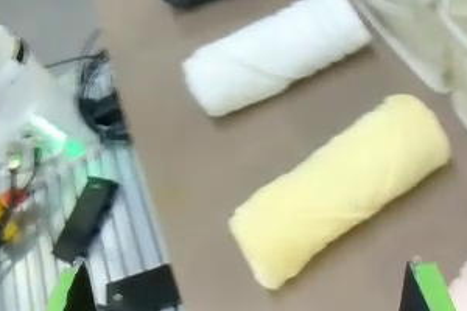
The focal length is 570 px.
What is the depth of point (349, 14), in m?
0.627
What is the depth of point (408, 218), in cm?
52.9
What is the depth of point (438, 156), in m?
0.508
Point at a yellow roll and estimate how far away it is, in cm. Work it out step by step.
Position in the image: (396, 143)
Endpoints: (245, 256), (434, 115)
Apparent span = sqrt((434 - 245)**2 + (256 - 115)**2) = 236 px
Real span ~ 21.9 cm
Depth = focal length * real span / apparent span = 570 * 21.9 / 236 = 52.9 cm
